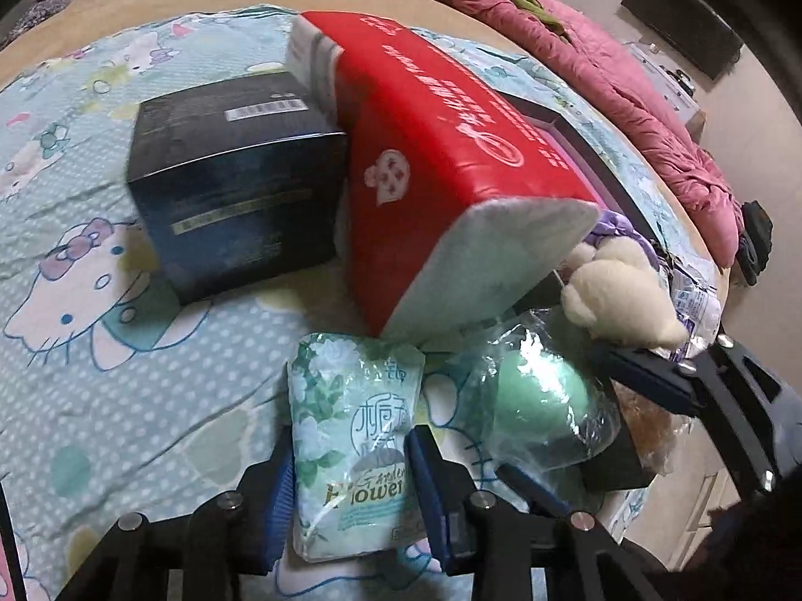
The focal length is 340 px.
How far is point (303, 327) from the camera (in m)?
0.144
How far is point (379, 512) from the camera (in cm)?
9.8
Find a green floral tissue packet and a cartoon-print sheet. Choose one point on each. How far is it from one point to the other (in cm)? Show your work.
Green floral tissue packet: at (355, 448), depth ≈ 10.1 cm
Cartoon-print sheet: at (84, 349), depth ≈ 11.3 cm
Offset in the image plane ≈ 12.2 cm
Depth offset = 11.3 - 10.1 = 1.2 cm
Total distance = sqrt(offset in the image plane^2 + depth offset^2) = sqrt(12.2^2 + 1.2^2) = 12.3 cm
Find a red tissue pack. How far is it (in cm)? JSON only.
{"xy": [444, 154], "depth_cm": 7.5}
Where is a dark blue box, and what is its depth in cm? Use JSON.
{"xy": [239, 182], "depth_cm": 9.9}
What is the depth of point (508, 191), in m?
0.073
